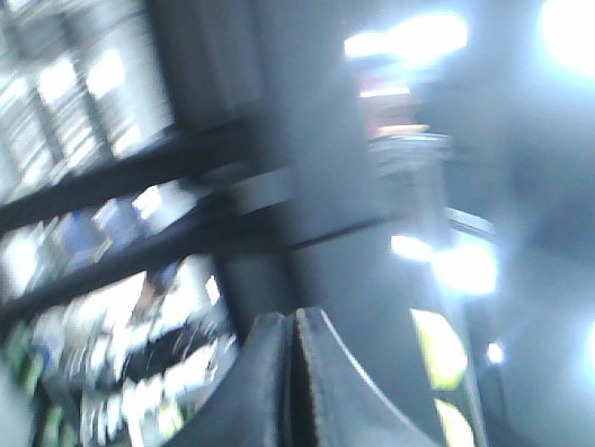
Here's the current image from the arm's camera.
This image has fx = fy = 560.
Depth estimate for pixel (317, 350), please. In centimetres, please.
9.6 centimetres

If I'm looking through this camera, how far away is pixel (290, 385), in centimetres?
9.5 centimetres

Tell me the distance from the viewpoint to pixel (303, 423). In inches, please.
3.3 inches

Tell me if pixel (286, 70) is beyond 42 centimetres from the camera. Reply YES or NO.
NO

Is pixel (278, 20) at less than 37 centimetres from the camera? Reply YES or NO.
YES

